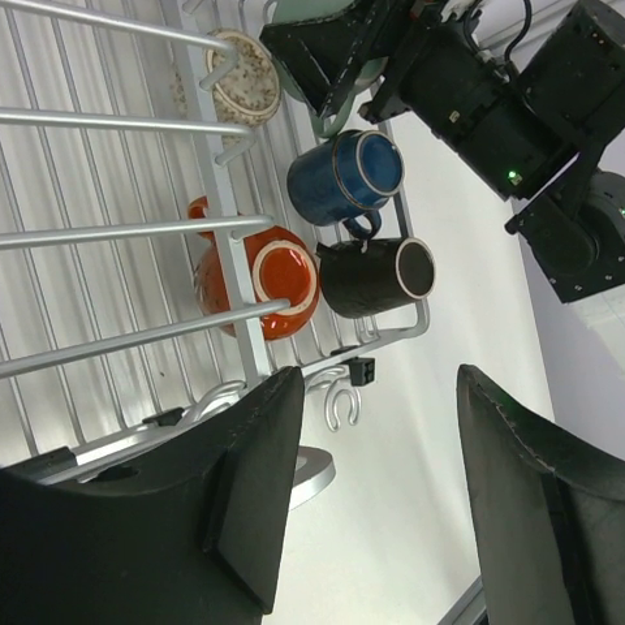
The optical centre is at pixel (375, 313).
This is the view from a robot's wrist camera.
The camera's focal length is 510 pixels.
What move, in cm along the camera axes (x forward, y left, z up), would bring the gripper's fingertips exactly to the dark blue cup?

[22.3, 2.1, 11.7]

